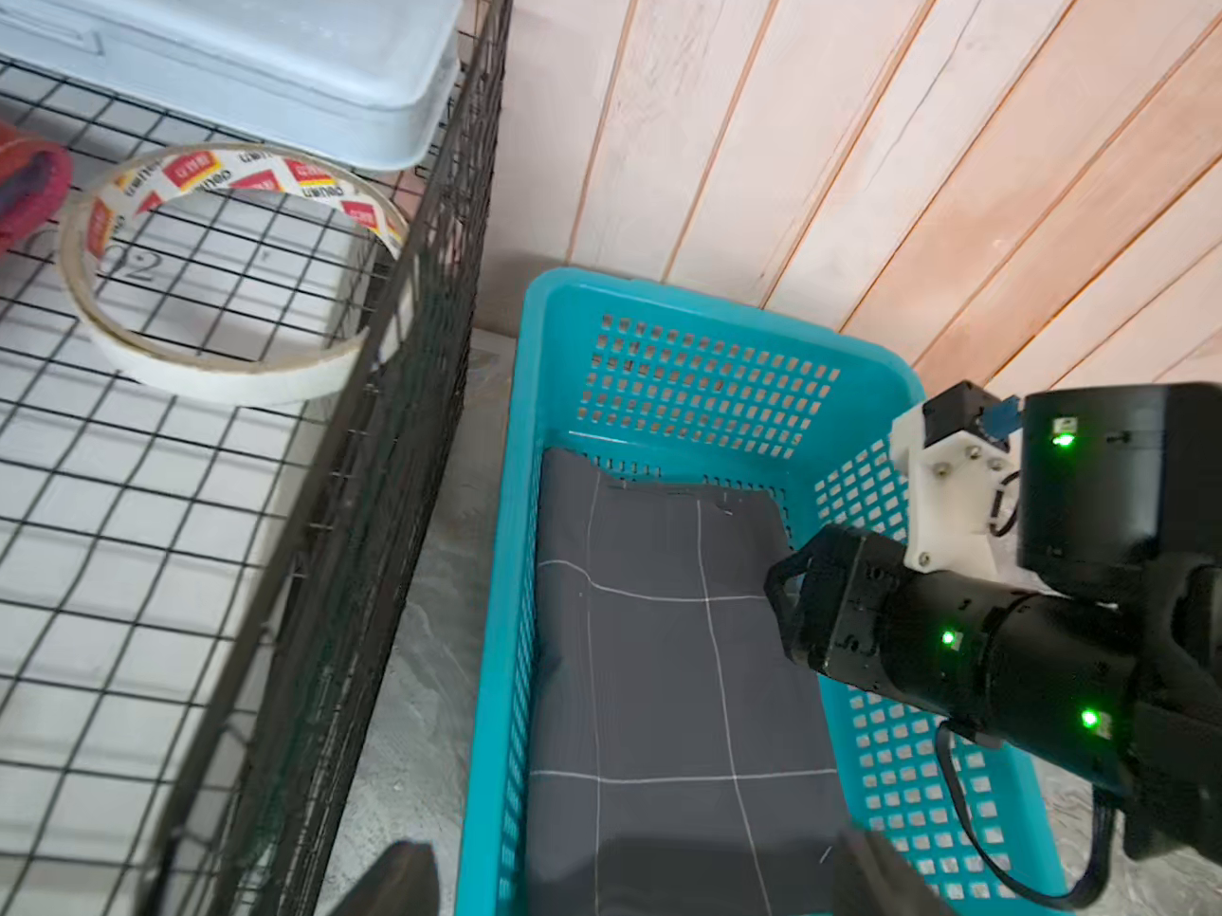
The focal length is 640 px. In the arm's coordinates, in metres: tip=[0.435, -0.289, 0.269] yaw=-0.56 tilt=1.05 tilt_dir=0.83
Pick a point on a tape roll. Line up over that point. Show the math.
Tape roll: at (233, 279)
Where the gripper would land: (505, 886)
Gap right in the picture ~ -0.103 m
Gap up in the picture ~ 0.135 m
Picture right, in the arm's axes = (cos(yaw), sin(yaw)) = (cos(-0.56), sin(-0.56)) = (0.847, -0.531)
Picture up, in the arm's axes = (-sin(yaw), cos(yaw)) = (0.531, 0.847)
Move = gap right * picture right + gap up * picture up = -0.103 * (0.847, -0.531) + 0.135 * (0.531, 0.847) = (-0.016, 0.169) m
Target = tip + move = (0.435, -0.289) + (-0.016, 0.169) = (0.419, -0.120) m
Length of the move = sqrt((-0.016)**2 + 0.169**2) = 0.170 m
Lined up already (within 0.02 m)? 0.170 >= 0.02, so no
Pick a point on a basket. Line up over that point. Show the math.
Basket: at (505, 602)
Where the gripper would land: (505, 886)
Gap right in the picture ~ -0.010 m
Gap up in the picture ~ 0.097 m
Picture right, in the arm's axes = (cos(yaw), sin(yaw)) = (cos(-0.56), sin(-0.56)) = (0.847, -0.531)
Picture up, in the arm's axes = (-sin(yaw), cos(yaw)) = (0.531, 0.847)
Move = gap right * picture right + gap up * picture up = -0.010 * (0.847, -0.531) + 0.097 * (0.531, 0.847) = (0.043, 0.087) m
Target = tip + move = (0.435, -0.289) + (0.043, 0.087) = (0.478, -0.202) m
Length of the move = sqrt(0.043**2 + 0.087**2) = 0.097 m
Lined up already (within 0.02 m)? 0.097 >= 0.02, so no
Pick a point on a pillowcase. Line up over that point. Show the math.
Pillowcase: at (667, 683)
Where the gripper would land: (505, 886)
Gap right in the picture ~ 0.085 m
Gap up in the picture ~ 0.090 m
Picture right, in the arm's axes = (cos(yaw), sin(yaw)) = (cos(-0.56), sin(-0.56)) = (0.847, -0.531)
Picture up, in the arm's axes = (-sin(yaw), cos(yaw)) = (0.531, 0.847)
Move = gap right * picture right + gap up * picture up = 0.085 * (0.847, -0.531) + 0.090 * (0.531, 0.847) = (0.120, 0.031) m
Target = tip + move = (0.435, -0.289) + (0.120, 0.031) = (0.555, -0.258) m
Length of the move = sqrt(0.120**2 + 0.031**2) = 0.124 m
Lined up already (within 0.02 m)? 0.124 >= 0.02, so no
